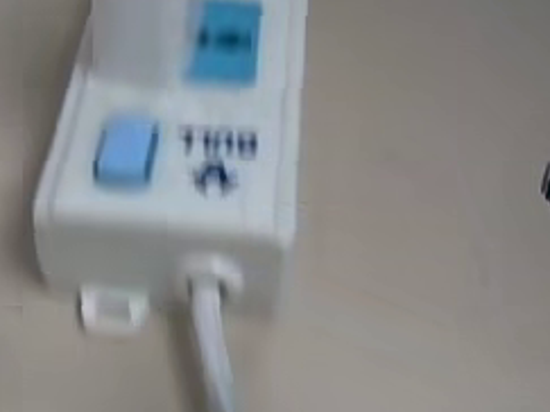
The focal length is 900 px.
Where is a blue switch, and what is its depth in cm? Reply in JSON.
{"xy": [130, 134], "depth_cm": 19.9}
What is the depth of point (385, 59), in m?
0.267
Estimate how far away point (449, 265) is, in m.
0.219
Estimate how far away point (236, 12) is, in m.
0.230
